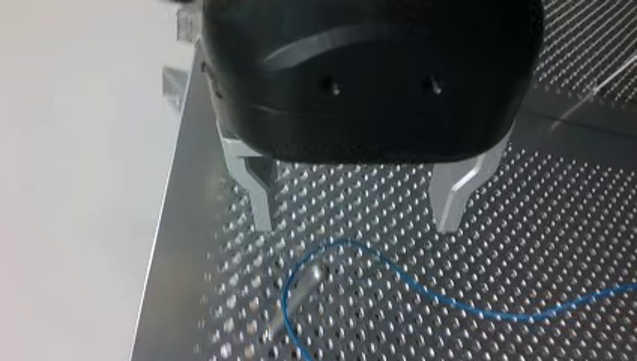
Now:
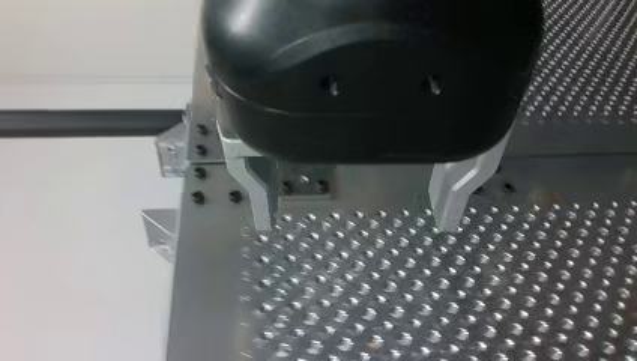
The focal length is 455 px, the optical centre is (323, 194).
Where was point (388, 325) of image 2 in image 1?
[312, 184]
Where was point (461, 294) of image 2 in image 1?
[365, 177]
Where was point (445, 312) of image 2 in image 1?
[351, 185]
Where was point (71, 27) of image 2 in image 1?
out of view
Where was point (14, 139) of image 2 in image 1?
out of view
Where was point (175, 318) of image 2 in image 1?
[179, 147]
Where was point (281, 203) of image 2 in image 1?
hidden
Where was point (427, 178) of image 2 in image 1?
hidden
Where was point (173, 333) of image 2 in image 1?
[177, 155]
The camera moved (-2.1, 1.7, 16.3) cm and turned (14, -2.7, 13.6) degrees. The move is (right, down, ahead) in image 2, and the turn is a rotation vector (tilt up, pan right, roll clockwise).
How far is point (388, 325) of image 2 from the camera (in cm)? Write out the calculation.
Match in image 1: (312, 184)
Lens distortion: small
Corrected for the turn = (312, 184) rotated by (-14, 2.7, -13.6) degrees = (345, 296)
Disparity in x = 345 − 388 = -43 px
Pixels from centre = 345 − 323 = 22 px
Depth = (focal length × move right − pixels from centre × move ahead) ÷ disparity = (455 × (-2.1) − 22 × 16.3) ÷ (-43) = (-955.5 − 358.6) ÷ (-43) = -1314.1 ÷ (-43) = 30.6 cm
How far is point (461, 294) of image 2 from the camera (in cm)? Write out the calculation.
Match in image 1: (365, 177)
Lens distortion: small
Corrected for the turn = (365, 177) rotated by (-14, 2.7, -13.6) degrees = (396, 276)
Disparity in x = 396 − 461 = -65 px
Pixels from centre = 396 − 323 = 73 px
Depth = (focal length × move right − pixels from centre × move ahead) ÷ disparity = (455 × (-2.1) − 73 × 16.3) ÷ (-65) = (-955.5 − 1189.9) ÷ (-65) = -2145.4 ÷ (-65) = 33.0 cm
